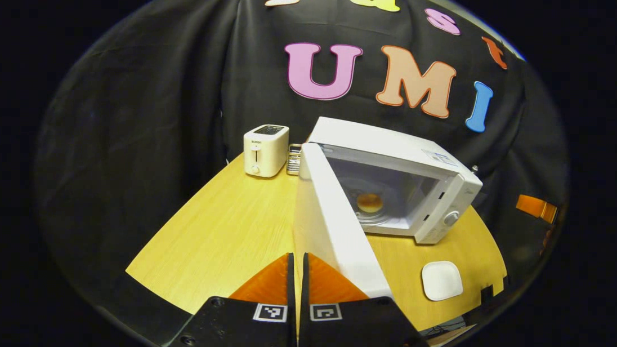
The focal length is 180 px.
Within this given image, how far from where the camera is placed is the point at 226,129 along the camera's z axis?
774 millimetres

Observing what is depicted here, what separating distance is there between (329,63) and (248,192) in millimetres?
631

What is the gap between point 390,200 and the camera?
0.49 metres

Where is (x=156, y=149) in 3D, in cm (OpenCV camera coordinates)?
(-46.6, -9.0, 40.2)

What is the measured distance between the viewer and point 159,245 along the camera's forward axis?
27.5 centimetres

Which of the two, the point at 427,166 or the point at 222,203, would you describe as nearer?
the point at 427,166

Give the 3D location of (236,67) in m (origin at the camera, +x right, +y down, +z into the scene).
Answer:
(-0.315, -0.549, 0.637)

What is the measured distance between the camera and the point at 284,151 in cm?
67.4

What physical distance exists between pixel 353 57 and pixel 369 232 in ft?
2.27

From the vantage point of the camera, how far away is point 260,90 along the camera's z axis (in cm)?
70.4

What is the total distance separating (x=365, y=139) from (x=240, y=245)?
374 mm

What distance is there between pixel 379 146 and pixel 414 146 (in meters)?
0.13

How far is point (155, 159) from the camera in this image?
1.329 feet

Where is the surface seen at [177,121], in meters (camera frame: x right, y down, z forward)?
(-0.436, -0.203, 0.462)

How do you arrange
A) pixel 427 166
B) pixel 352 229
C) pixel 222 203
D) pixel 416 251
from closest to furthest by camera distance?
1. pixel 352 229
2. pixel 427 166
3. pixel 416 251
4. pixel 222 203

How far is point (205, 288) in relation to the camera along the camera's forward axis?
0.753 ft

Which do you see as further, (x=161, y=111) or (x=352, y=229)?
(x=161, y=111)

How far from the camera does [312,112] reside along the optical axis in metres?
0.73

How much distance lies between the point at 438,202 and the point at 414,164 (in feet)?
0.47

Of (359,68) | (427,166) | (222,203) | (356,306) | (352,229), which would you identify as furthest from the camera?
(359,68)

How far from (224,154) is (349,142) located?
0.72 metres

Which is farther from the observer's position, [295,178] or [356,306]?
[295,178]

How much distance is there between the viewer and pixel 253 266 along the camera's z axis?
0.30 metres
